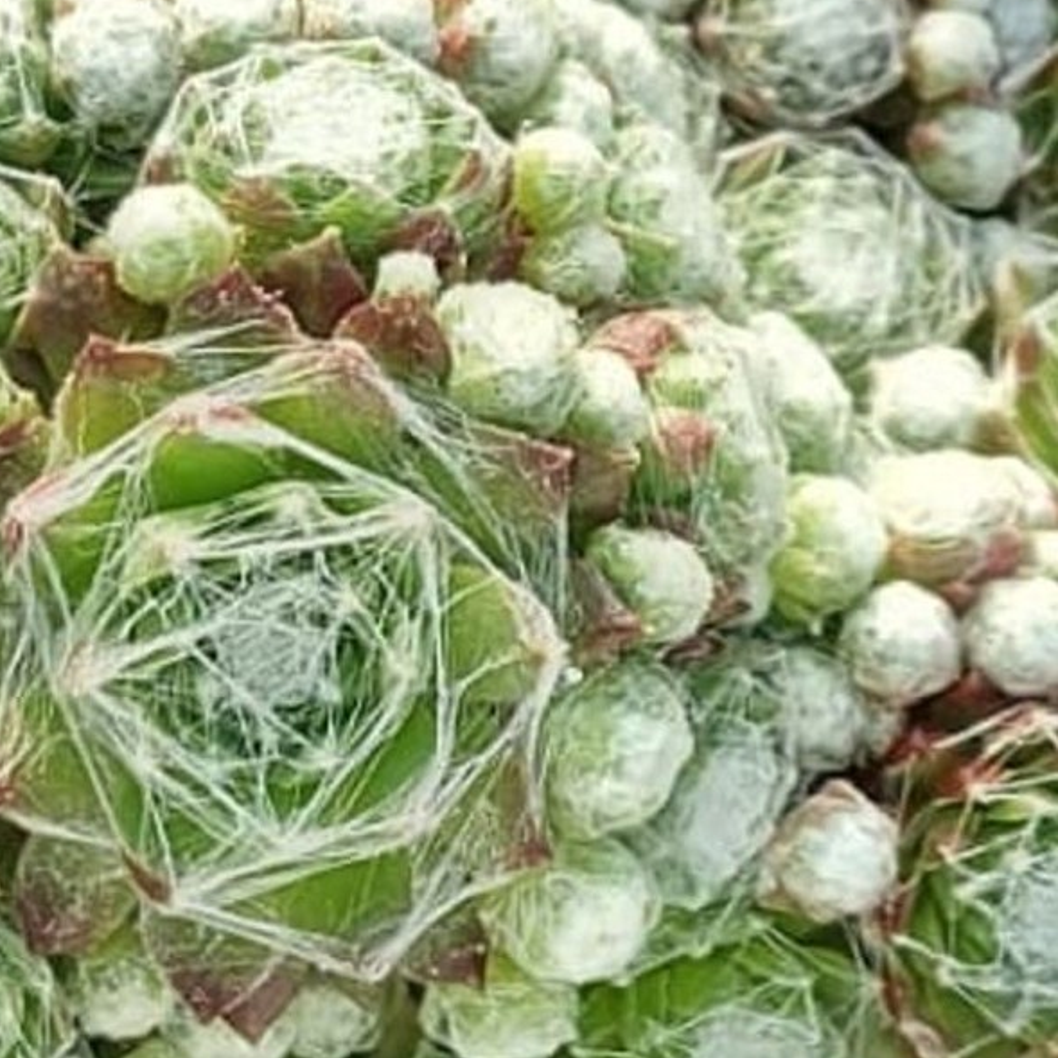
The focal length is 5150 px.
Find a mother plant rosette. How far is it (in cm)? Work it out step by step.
Position in the image: (277, 642)
Endpoints: (196, 335), (369, 976)
Apparent span = sqrt((369 - 196)^2 + (976 - 335)^2) = 664 px
True span ≈ 3.6 cm
Depth = focal length * true span / apparent span = 5150 * 3.6 / 664 = 27.9 cm
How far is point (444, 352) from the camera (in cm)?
28.6
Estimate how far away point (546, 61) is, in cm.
30.6
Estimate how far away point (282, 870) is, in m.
0.281
